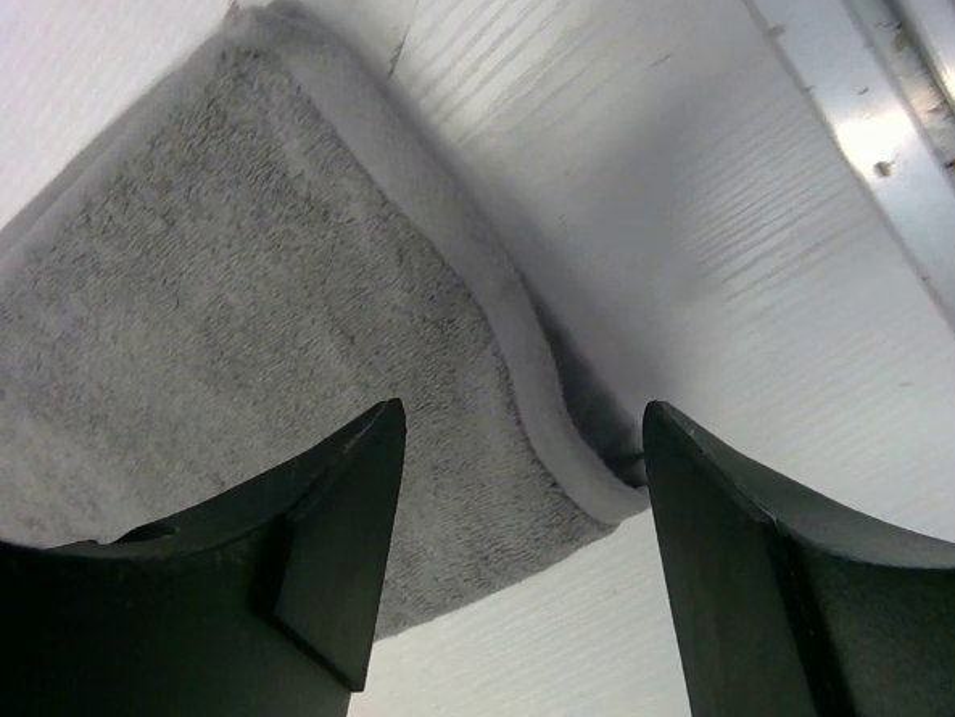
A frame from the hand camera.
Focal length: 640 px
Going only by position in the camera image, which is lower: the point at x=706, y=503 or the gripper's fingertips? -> the point at x=706, y=503
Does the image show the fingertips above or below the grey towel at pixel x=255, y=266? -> below
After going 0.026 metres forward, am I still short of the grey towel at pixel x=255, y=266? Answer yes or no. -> yes
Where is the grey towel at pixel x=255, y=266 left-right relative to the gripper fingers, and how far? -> 7.8 centimetres to the left
